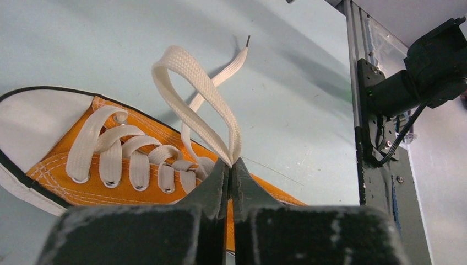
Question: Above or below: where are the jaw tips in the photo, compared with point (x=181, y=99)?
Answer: In the photo, the jaw tips are below point (x=181, y=99).

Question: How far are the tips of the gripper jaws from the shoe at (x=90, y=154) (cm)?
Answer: Something like 8.1 centimeters.

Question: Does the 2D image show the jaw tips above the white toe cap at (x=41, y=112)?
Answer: No.

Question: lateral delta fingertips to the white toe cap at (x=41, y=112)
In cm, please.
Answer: 11.4 centimeters to the left.

